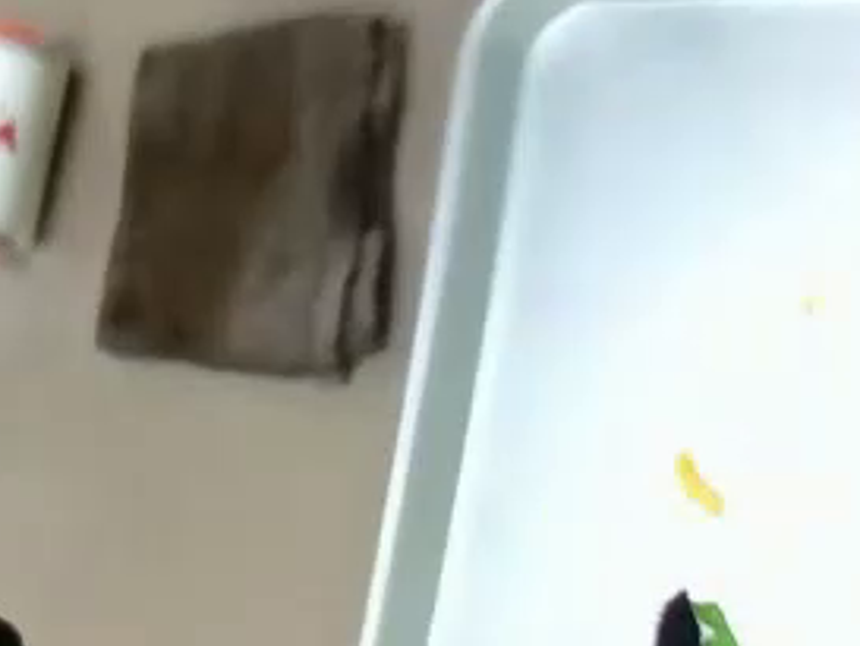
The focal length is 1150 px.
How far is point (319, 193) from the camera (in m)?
0.495
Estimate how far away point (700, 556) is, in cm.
38.1
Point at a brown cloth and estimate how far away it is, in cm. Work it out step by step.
Position in the image: (250, 263)
Opposite edges: (242, 369), (262, 26)
Size in pixels = sqrt((262 - 242)^2 + (369 - 26)^2) = 344 px
True size: about 16.3 cm
Depth = focal length * true size / size in pixels = 1150 * 16.3 / 344 = 54.5 cm
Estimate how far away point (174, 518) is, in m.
0.538
